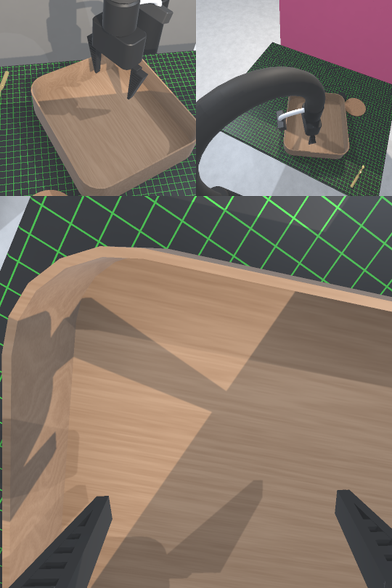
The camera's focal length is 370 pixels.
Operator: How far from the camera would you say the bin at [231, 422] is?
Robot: about 18.4 cm
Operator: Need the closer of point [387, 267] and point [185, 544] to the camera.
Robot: point [387, 267]
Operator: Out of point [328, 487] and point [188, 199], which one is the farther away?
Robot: point [328, 487]
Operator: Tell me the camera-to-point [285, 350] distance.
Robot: about 16.9 cm
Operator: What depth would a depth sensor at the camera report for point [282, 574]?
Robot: about 21.8 cm
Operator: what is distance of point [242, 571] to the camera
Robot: about 21.8 cm
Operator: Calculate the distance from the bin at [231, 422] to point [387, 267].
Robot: about 9.9 cm
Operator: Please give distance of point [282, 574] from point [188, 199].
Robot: about 20.6 cm
